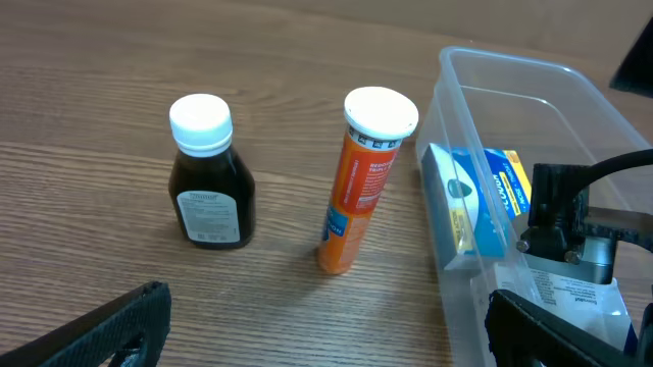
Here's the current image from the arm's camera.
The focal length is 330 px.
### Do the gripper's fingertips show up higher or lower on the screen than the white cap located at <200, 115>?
Lower

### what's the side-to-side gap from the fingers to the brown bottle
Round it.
Left: 6 centimetres

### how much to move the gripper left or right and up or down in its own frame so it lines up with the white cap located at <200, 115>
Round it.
Left: 6 centimetres, up: 3 centimetres

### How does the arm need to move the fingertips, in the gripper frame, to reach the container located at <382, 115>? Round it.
Right: 2 centimetres, up: 4 centimetres, forward: 7 centimetres

